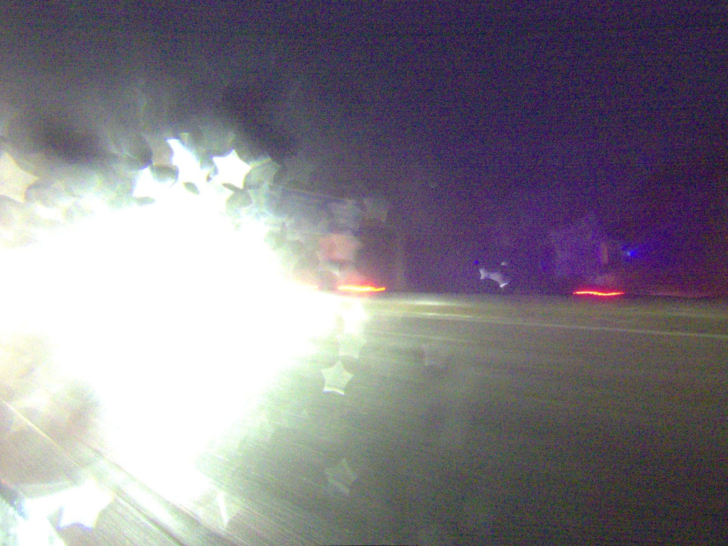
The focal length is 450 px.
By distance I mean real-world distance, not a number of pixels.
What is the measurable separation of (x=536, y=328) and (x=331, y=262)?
1182 inches

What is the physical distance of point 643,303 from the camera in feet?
39.4

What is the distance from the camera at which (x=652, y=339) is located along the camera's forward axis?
984 centimetres

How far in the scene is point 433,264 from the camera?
249ft

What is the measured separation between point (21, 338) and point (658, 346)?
15066mm

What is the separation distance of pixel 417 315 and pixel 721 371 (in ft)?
34.1

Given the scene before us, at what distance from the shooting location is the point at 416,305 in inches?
666

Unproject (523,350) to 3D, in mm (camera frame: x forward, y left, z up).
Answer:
(8783, -3111, -1463)

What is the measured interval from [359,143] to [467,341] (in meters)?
8.43

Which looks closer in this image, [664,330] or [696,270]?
[664,330]

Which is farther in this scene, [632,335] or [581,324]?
[581,324]

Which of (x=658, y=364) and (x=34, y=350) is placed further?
(x=34, y=350)

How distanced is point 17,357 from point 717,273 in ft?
129

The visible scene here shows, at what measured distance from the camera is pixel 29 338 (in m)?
11.8

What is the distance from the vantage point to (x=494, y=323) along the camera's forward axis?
13517 millimetres

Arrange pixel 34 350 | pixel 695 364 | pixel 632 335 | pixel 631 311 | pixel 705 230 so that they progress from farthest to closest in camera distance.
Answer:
pixel 705 230 → pixel 631 311 → pixel 632 335 → pixel 34 350 → pixel 695 364

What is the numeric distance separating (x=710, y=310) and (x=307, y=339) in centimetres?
991

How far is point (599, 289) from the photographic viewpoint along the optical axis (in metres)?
12.7

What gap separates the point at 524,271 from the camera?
7615 centimetres

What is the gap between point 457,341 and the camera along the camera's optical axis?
1001cm

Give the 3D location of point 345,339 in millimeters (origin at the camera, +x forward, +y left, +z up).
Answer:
(10675, 423, -1522)

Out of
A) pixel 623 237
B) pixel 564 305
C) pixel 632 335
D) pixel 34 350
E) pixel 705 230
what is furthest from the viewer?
pixel 623 237

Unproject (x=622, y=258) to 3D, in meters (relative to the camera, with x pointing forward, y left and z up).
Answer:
(62.95, -36.31, 1.96)
